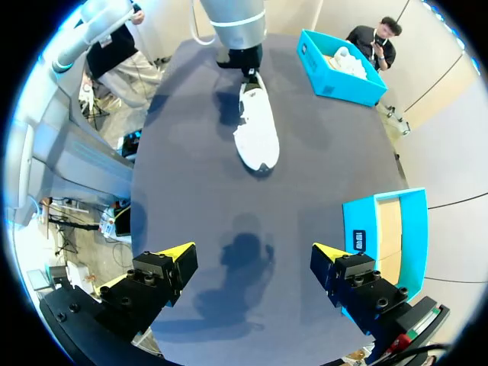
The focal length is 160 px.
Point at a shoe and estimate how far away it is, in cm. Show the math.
Location: (255, 126)
Edges: (237, 126), (273, 118)
Span in pixels = √((273 − 237)² + (126 − 118)²) = 37 px
Real span ≈ 9.3 cm
Depth = focal length × real span ÷ span in pixels = 160 × 9.3 ÷ 37 = 40.2 cm
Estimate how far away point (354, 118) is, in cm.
49.3
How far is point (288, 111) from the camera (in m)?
0.479
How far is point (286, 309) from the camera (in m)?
0.351
